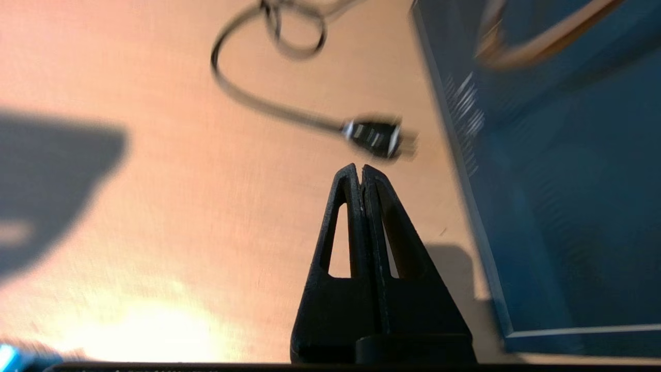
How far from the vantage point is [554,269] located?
0.174 metres

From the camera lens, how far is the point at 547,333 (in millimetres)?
180

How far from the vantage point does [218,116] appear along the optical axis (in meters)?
0.258

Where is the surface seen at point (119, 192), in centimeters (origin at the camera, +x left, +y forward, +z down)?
(14.3, 22.2, 0.3)

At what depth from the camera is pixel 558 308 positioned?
17.2 cm

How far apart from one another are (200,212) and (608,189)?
225 mm

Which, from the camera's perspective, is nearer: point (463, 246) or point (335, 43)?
point (463, 246)

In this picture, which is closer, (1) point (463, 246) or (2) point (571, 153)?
(2) point (571, 153)

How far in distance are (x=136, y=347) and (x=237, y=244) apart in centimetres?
7.8

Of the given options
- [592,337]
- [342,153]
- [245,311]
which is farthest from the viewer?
[342,153]

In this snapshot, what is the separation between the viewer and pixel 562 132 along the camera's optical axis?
0.167 metres

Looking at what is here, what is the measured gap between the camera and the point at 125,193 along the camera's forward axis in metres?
0.222

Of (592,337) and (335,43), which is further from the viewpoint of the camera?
(335,43)

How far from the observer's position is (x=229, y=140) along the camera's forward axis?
0.821 feet

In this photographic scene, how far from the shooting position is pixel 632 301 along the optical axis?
13.7 cm

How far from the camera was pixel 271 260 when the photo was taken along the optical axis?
215mm

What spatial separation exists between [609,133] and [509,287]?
0.107m

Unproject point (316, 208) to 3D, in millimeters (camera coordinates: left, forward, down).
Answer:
(11, 235, 15)

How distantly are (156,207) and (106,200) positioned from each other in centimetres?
3.3

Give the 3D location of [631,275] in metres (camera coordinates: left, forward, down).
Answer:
(-0.125, 0.137, 0.037)

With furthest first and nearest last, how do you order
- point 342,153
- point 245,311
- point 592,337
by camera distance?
point 342,153 > point 245,311 > point 592,337

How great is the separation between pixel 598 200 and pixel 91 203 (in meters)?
0.288

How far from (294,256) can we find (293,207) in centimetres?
3.4
